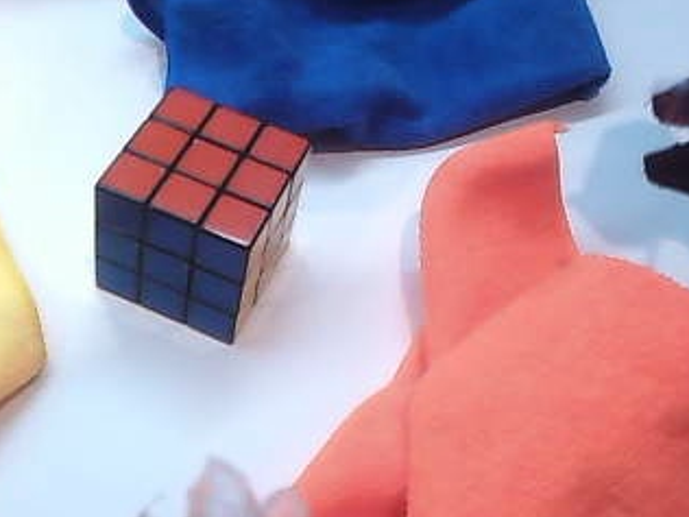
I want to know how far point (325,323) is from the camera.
about 0.373 m
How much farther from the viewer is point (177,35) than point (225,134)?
about 0.073 m
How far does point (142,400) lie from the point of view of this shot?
about 0.339 m
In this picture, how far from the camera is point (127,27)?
about 0.458 m
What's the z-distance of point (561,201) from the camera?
about 0.392 m
